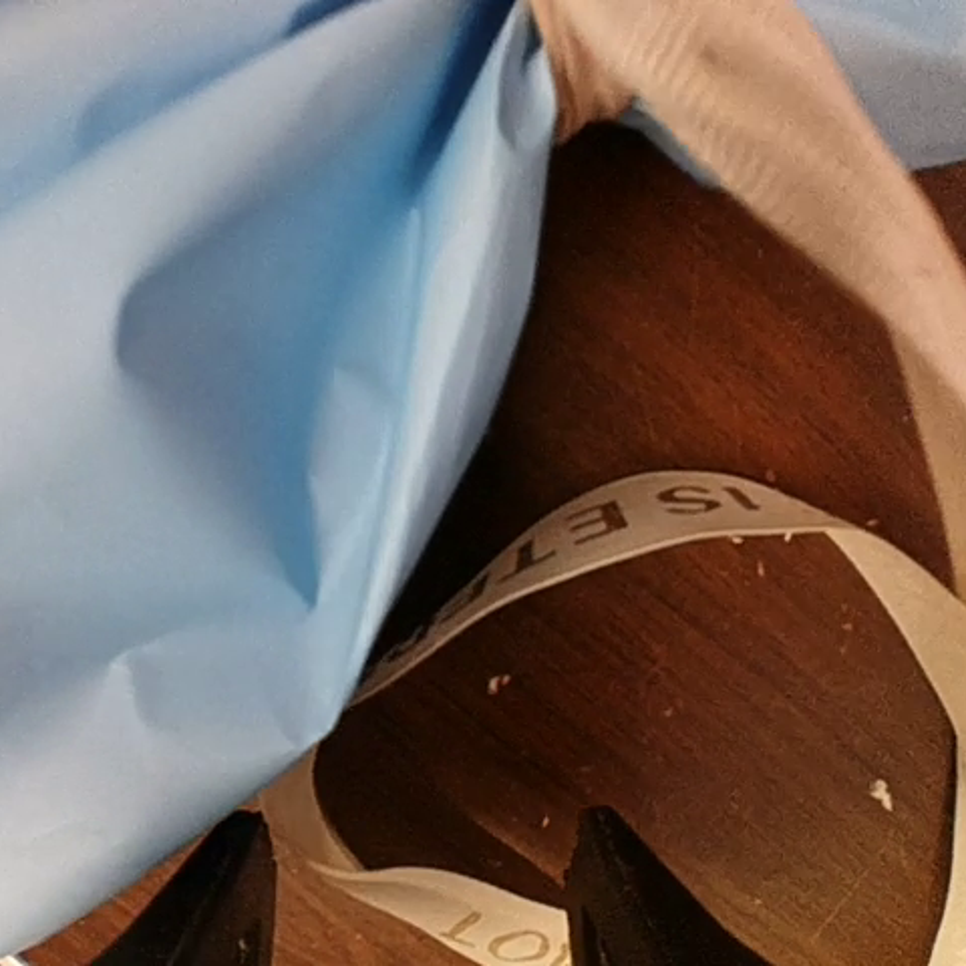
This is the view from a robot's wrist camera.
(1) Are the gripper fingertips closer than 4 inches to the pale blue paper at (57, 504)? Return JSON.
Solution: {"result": true}
